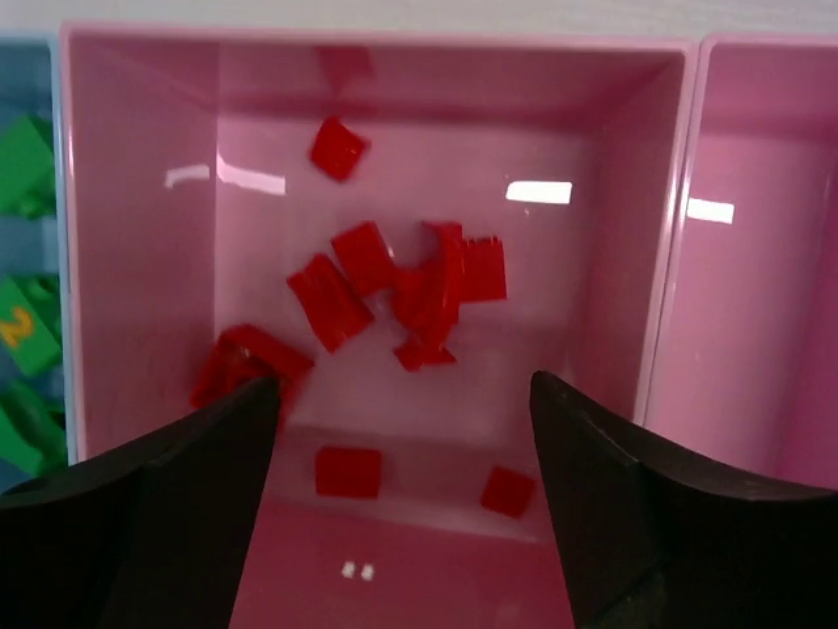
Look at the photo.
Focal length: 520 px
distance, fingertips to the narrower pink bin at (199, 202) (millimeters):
104
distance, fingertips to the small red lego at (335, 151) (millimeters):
91
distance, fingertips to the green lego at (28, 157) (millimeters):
146
